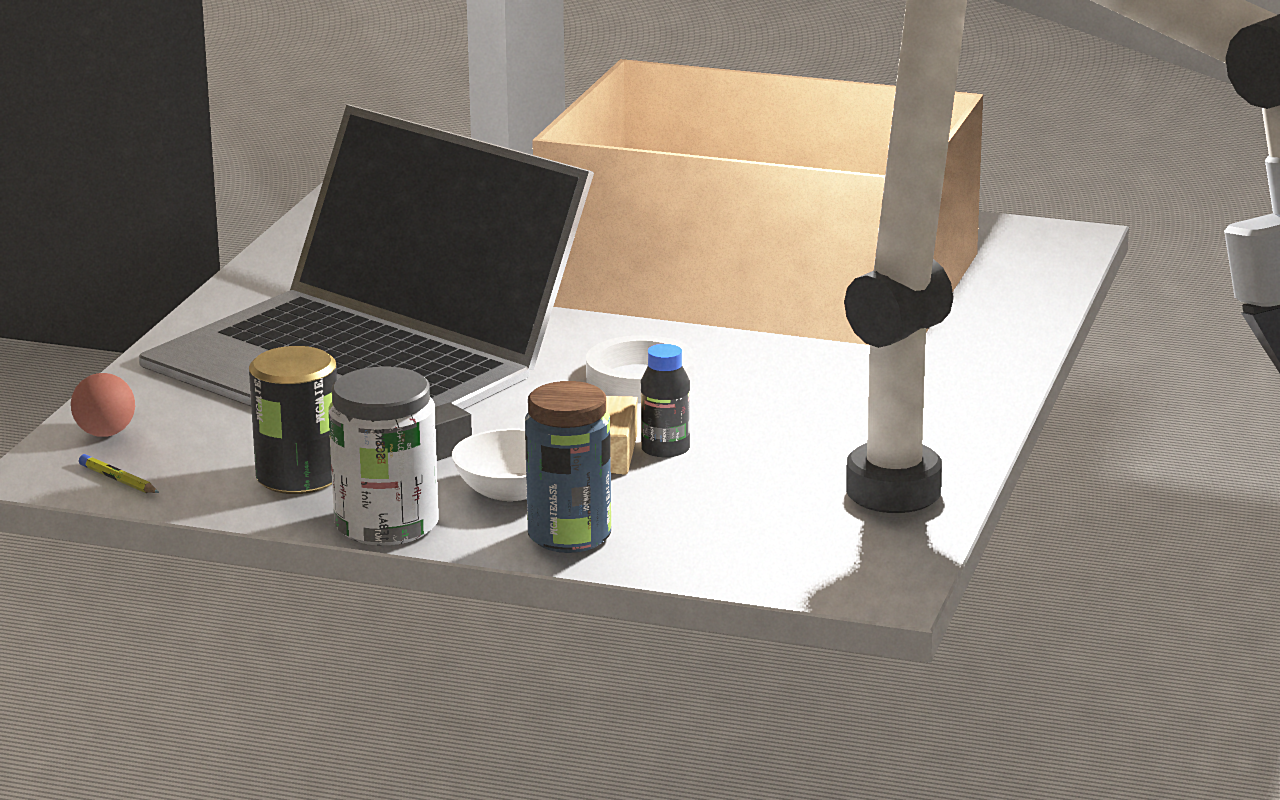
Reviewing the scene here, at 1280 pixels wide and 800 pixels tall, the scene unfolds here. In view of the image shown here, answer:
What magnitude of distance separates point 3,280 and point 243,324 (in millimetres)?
1647

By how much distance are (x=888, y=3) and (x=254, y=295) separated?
124.07 inches

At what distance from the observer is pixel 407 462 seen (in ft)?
8.563

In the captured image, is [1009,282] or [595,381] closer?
[595,381]

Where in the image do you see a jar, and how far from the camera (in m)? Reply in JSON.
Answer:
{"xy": [383, 456], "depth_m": 2.601}

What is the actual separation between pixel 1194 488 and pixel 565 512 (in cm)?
173.2

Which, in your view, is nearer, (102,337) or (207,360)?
(207,360)

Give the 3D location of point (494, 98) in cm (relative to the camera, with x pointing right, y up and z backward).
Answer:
(-18.4, 38.1, -403.2)

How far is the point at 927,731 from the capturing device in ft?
11.756

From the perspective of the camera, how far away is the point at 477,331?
2986 mm

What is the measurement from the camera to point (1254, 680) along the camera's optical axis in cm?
368.4

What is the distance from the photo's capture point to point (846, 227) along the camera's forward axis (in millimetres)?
2976

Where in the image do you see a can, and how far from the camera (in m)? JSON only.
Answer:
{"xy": [292, 418], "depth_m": 2.698}

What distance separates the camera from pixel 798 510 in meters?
2.695

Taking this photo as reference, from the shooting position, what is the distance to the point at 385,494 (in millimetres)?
2615

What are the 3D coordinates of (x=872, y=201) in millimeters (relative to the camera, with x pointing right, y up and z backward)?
(216, 184, -2957)

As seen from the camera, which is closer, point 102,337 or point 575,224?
point 575,224

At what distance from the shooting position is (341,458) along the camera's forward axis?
261.7 centimetres

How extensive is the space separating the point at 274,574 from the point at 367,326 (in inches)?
38.41
